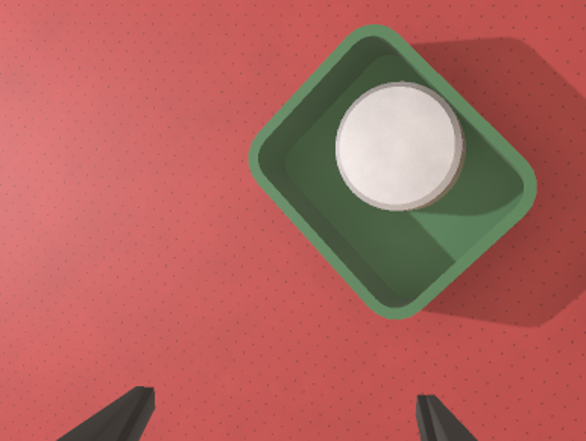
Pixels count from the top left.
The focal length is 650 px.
1. Which way, up or down in its own camera frame, should the end effector shift to point directly at the can? Format: JSON
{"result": "up"}
2. To get the tool pointing straight at the surface at 428,140, which way do I go and by how much in metres? Roughly is fine. Format: JSON Count right and down as positive.
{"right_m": 0.07, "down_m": -0.02}
3. How much does the wrist need to advance for the fingertips to be even with the bin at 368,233 in metres? Roughly is fine. Format: JSON
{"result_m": 0.31}
4. Lateral shift needed to align the end effector with the bin in metres? Roughly is fine. Format: JSON Count right as positive.
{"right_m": 0.04}
5. Left/right offset of the can with respect to the end effector in metres? Roughly is fine. Format: JSON Count right as positive.
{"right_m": 0.05}
